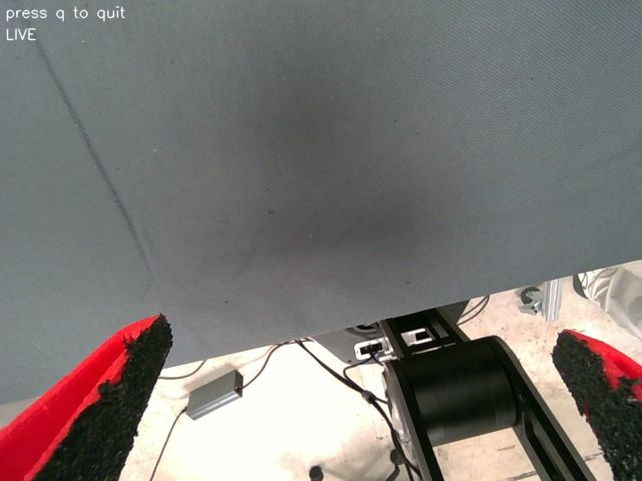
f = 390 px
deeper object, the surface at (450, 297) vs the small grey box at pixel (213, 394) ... the small grey box at pixel (213, 394)
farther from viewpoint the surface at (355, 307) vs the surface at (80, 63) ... the surface at (355, 307)
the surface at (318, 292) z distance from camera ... 9.1 inches
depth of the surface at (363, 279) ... 9.1 inches
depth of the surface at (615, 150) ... 8.4 inches
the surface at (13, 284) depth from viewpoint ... 7.9 inches
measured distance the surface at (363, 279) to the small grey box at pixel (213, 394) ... 52.5 inches
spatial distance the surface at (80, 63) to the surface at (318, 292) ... 6.2 inches
